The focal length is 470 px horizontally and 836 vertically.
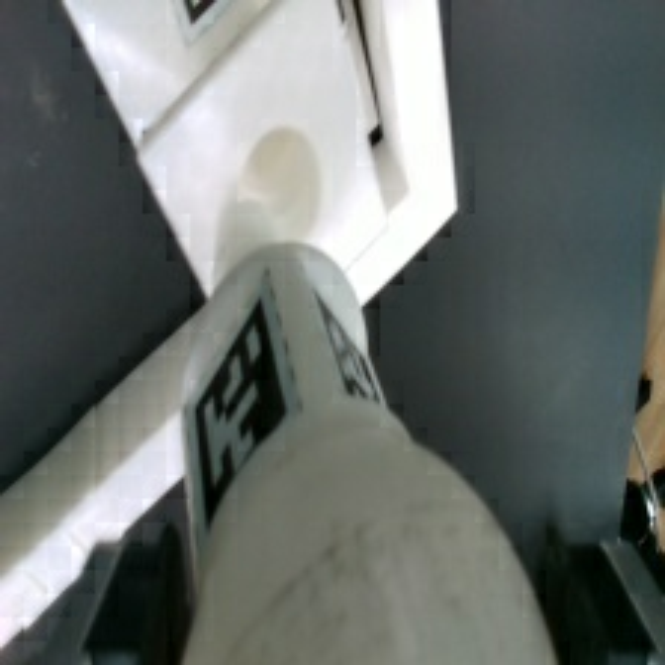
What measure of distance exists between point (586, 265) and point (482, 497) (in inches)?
4.91

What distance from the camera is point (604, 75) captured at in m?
0.255

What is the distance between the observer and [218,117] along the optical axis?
0.128 m

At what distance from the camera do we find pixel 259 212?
147 millimetres

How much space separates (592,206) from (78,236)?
0.280 metres

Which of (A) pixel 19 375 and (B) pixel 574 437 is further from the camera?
(B) pixel 574 437

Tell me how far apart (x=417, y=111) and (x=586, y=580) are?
4.96 inches

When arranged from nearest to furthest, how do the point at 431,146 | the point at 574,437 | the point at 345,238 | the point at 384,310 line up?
1. the point at 345,238
2. the point at 431,146
3. the point at 384,310
4. the point at 574,437

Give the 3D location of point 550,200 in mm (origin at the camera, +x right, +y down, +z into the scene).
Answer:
(125, -42, 275)

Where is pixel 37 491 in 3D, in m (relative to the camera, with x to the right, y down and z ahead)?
(-0.134, 0.041, 0.209)

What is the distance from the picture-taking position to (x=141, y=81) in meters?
0.164

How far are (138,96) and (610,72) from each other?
0.238 meters

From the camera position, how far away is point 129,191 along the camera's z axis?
0.618 feet

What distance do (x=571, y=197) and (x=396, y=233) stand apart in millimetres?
139

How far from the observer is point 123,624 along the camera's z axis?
7.7 cm

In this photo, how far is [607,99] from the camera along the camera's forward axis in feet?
0.860

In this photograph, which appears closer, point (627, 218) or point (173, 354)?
point (173, 354)

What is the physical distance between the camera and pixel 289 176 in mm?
146

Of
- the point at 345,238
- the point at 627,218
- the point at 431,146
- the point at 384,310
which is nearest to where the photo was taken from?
the point at 345,238

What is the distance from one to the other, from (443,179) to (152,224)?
124mm

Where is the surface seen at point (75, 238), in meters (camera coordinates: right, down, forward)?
(-0.104, -0.020, 0.188)

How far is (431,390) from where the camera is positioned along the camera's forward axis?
300mm

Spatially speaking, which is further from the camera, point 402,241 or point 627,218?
point 627,218
